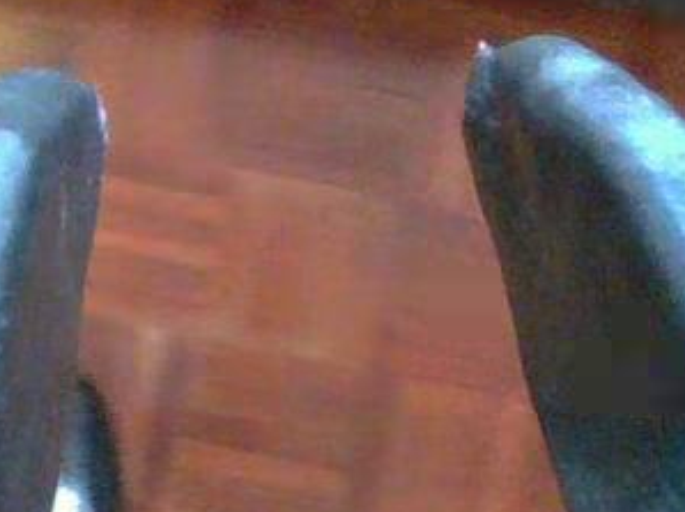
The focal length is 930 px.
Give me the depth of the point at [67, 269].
7.7 centimeters
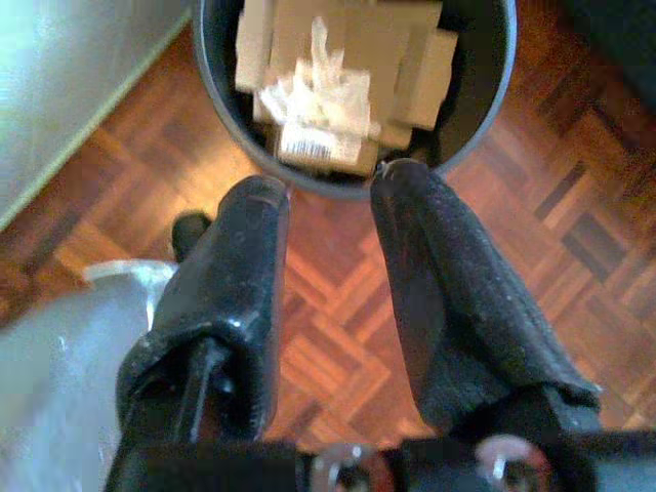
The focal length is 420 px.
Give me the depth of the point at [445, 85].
44.8 centimeters
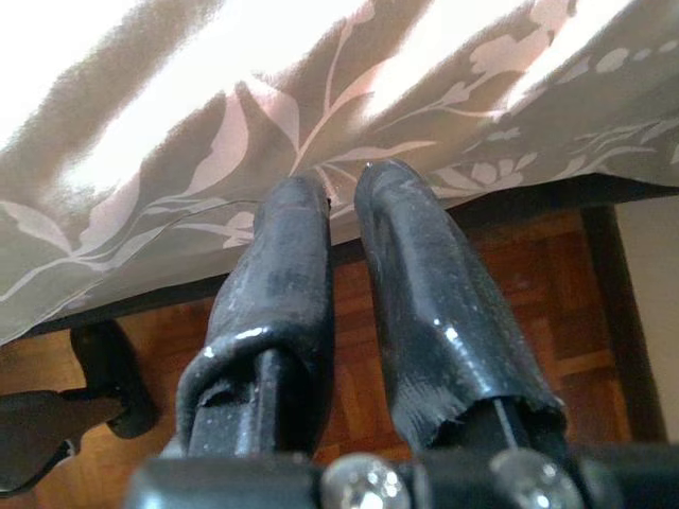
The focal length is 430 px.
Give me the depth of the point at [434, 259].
6.2 centimeters
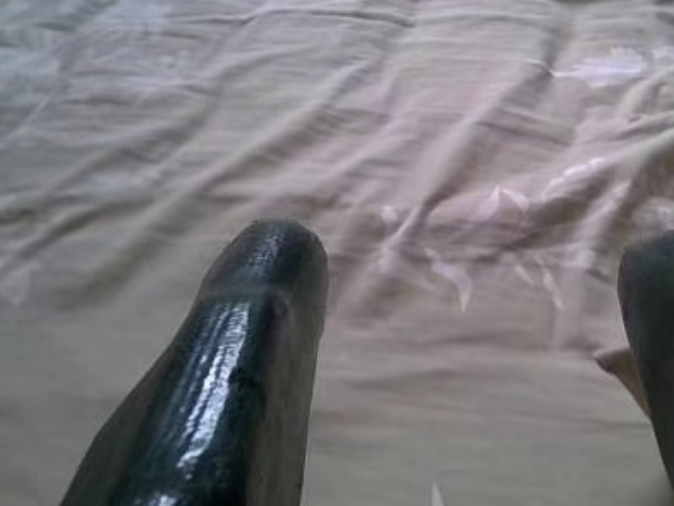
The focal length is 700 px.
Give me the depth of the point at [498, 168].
47.2 centimeters
